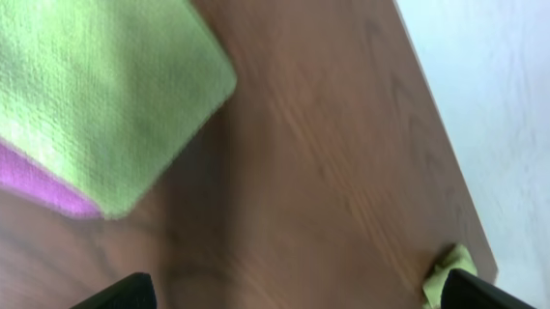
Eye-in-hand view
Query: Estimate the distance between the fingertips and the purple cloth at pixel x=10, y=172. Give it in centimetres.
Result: Estimated at 17.6 centimetres.
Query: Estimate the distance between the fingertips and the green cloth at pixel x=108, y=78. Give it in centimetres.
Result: Estimated at 15.8 centimetres.
